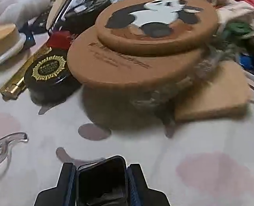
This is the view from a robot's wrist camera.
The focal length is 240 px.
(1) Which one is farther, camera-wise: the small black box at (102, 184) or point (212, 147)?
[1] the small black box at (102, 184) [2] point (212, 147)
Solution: 2
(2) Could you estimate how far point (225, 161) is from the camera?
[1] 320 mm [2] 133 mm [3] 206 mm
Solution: 2
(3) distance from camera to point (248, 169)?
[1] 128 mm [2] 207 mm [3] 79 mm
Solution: 1
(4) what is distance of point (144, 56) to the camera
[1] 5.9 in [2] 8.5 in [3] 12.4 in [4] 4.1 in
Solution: 1
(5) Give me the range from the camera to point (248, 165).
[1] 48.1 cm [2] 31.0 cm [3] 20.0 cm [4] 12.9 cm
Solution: 4
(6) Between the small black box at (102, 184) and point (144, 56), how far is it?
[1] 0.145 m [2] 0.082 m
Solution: 2
